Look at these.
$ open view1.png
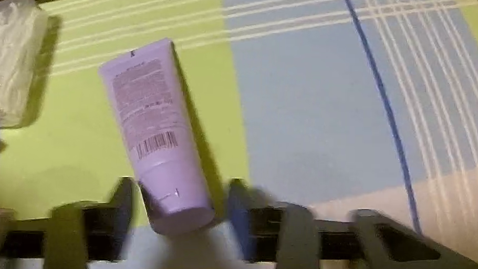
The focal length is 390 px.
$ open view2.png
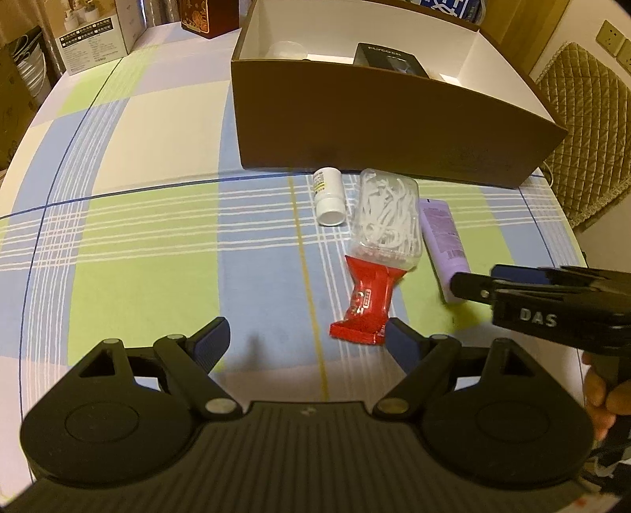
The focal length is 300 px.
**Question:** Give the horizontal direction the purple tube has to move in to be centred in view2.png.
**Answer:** Left.

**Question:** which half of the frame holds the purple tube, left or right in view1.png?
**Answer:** Left.

